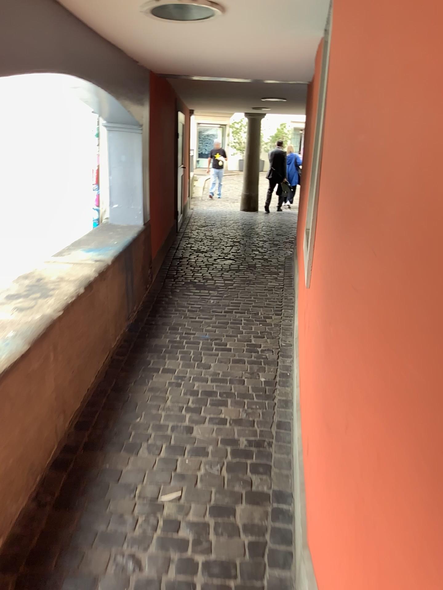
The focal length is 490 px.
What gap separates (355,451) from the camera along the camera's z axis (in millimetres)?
1021

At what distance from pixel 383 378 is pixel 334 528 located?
51 cm

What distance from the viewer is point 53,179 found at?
4617 millimetres

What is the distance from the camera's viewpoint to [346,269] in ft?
3.70

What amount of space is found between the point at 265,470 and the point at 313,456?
0.65m

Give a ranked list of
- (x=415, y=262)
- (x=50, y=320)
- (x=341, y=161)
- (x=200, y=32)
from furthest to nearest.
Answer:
(x=200, y=32)
(x=50, y=320)
(x=341, y=161)
(x=415, y=262)

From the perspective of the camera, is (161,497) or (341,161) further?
(161,497)

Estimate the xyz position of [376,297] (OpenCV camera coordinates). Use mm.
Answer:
(285, 16, 902)

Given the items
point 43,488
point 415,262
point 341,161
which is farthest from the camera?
point 43,488

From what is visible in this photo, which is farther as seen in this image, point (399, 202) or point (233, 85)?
point (233, 85)

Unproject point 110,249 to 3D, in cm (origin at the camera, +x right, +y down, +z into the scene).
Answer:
(-77, -28, 345)

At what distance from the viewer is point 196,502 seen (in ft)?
6.27

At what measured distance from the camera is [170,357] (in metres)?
3.26

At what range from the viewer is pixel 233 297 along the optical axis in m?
4.54

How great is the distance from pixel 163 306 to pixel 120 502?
2.48 metres

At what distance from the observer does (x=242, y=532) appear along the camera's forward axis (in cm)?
177

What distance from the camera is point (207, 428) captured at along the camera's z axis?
7.95ft

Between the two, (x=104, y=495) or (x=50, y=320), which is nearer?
(x=104, y=495)

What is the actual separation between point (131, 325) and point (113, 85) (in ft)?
5.61

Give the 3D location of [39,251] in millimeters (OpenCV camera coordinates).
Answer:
(-1752, -361, 4746)

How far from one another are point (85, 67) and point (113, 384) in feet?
5.74

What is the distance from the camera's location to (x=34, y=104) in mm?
4422

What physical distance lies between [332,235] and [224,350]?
2.15 m
